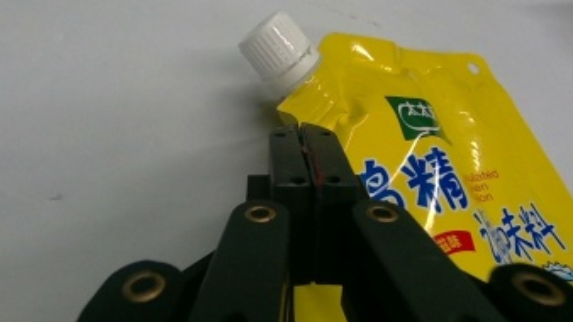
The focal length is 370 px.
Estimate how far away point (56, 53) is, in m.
0.121
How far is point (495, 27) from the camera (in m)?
0.243
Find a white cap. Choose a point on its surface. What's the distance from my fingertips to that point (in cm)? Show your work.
Where the fingertips would meet: at (294, 160), depth ≈ 11.4 cm
White cap: at (278, 51), depth ≈ 10.2 cm
Ahead = object depth - fingertip depth = 10.2 - 11.4 = -1.2 cm
Right of the fingertips ≈ -0.5 cm
Down from the fingertips ≈ -3.1 cm
Straight-line distance = √(ahead² + right² + down²) = √((-1.2)² + (-0.5)² + (-3.1)²) = 3.4 cm
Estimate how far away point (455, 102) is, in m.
0.142
